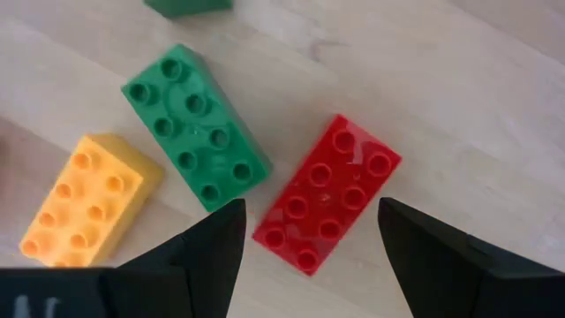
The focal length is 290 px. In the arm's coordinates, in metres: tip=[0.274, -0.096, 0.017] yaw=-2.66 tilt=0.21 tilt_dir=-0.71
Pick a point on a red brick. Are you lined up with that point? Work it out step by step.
Red brick: pixel (328, 193)
Going straight down, the gripper lands at: (311, 205)
Error right in the picture ≈ 0.007 m
Error up in the picture ≈ 0.005 m
Picture right, in the arm's axes = (cos(yaw), sin(yaw)) = (cos(-2.66), sin(-2.66)) = (-0.886, -0.463)
Picture up, in the arm's axes = (-sin(yaw), cos(yaw)) = (0.463, -0.886)
Move = error right × picture right + error up × picture up = 0.007 × (-0.886, -0.463) + 0.005 × (0.463, -0.886) = (-0.004, -0.008) m
Target = tip + move = (0.274, -0.096) + (-0.004, -0.008) = (0.270, -0.104) m
Distance to move = √((-0.004)² + (-0.008)²) = 0.009 m
Lined up (within 0.02 m)? 0.009 < 0.02, so yes
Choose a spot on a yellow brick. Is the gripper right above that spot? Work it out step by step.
Yellow brick: pixel (87, 200)
Going straight down, the gripper lands at: (311, 205)
Error right in the picture ≈ -0.093 m
Error up in the picture ≈ 0.000 m
Picture right, in the arm's axes = (cos(yaw), sin(yaw)) = (cos(-2.66), sin(-2.66)) = (-0.886, -0.463)
Picture up, in the arm's axes = (-sin(yaw), cos(yaw)) = (0.463, -0.886)
Move = error right × picture right + error up × picture up = -0.093 × (-0.886, -0.463) + 0.000 × (0.463, -0.886) = (0.082, 0.043) m
Target = tip + move = (0.274, -0.096) + (0.082, 0.043) = (0.356, -0.053) m
Distance to move = √(0.082² + 0.043²) = 0.093 m
Lined up (within 0.02 m)? 0.093 ≥ 0.02, so no
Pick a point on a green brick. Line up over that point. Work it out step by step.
Green brick: pixel (195, 126)
Going straight down, the gripper lands at: (311, 205)
Error right in the picture ≈ -0.046 m
Error up in the picture ≈ 0.031 m
Picture right, in the arm's axes = (cos(yaw), sin(yaw)) = (cos(-2.66), sin(-2.66)) = (-0.886, -0.463)
Picture up, in the arm's axes = (-sin(yaw), cos(yaw)) = (0.463, -0.886)
Move = error right × picture right + error up × picture up = -0.046 × (-0.886, -0.463) + 0.031 × (0.463, -0.886) = (0.055, -0.006) m
Target = tip + move = (0.274, -0.096) + (0.055, -0.006) = (0.329, -0.102) m
Distance to move = √(0.055² + (-0.006)²) = 0.055 m
Lined up to begin with (within 0.02 m)? 0.055 ≥ 0.02, so no
